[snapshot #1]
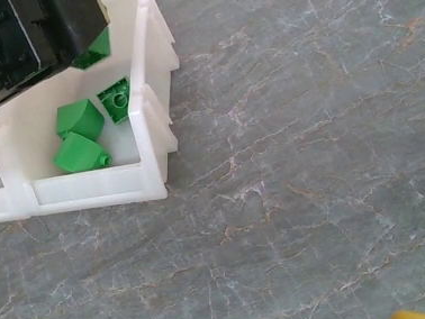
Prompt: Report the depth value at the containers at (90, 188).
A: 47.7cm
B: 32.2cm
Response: B

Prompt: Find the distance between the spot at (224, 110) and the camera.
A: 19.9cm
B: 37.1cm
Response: B

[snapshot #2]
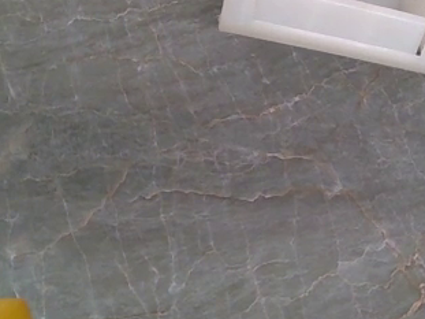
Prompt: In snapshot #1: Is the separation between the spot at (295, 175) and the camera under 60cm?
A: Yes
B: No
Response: A

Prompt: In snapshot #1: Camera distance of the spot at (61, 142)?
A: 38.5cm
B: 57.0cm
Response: A

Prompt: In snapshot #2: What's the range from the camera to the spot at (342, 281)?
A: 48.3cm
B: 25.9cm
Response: B

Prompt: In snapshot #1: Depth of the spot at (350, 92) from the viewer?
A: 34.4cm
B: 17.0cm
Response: A

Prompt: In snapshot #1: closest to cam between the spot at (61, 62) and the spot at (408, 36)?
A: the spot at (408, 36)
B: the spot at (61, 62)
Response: B

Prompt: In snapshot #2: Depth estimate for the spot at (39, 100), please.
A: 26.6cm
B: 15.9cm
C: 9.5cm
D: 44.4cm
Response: A

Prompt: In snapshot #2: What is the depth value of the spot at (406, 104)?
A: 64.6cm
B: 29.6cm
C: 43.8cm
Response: B

